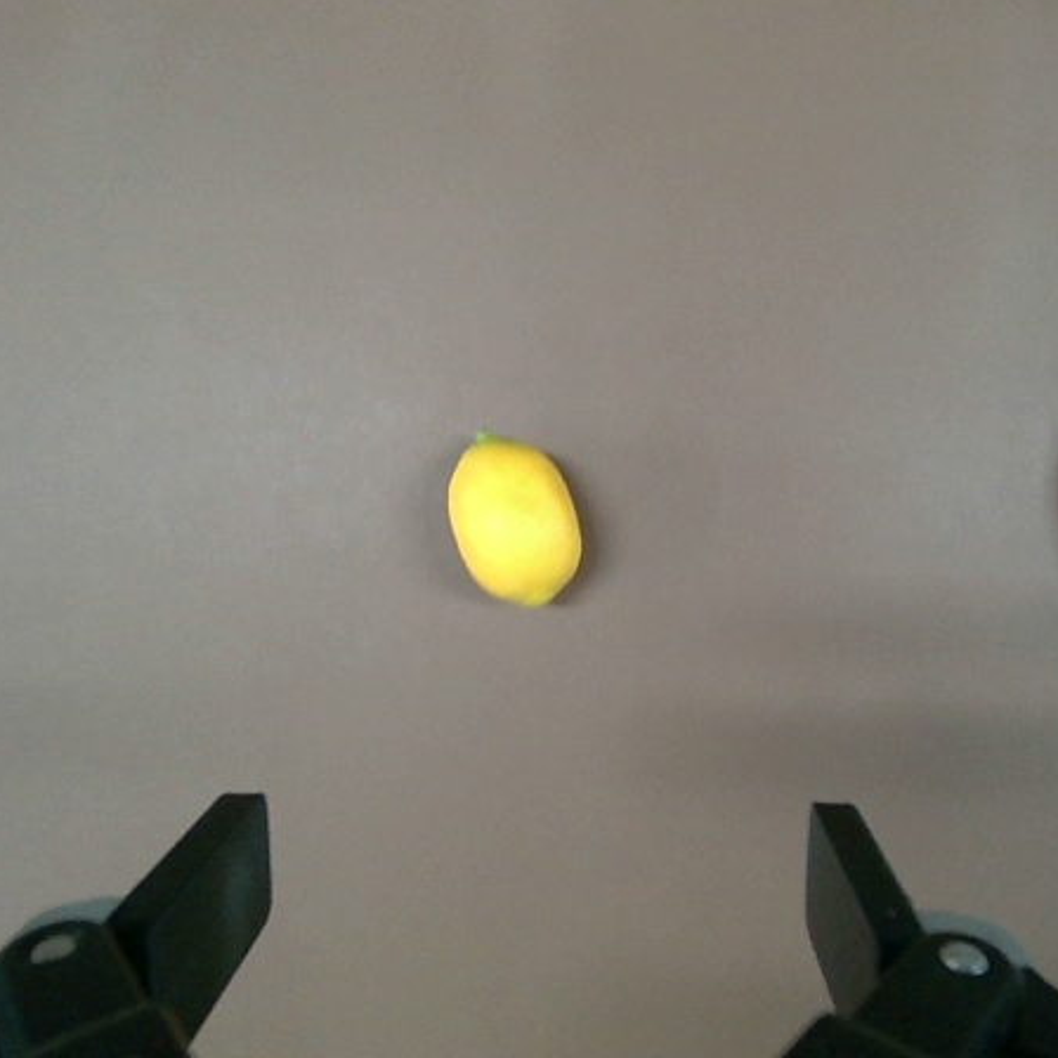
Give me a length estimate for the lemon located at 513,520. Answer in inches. 3.5 in
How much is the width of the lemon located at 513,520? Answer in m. 0.060 m
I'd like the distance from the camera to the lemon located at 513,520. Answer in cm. 43.3 cm
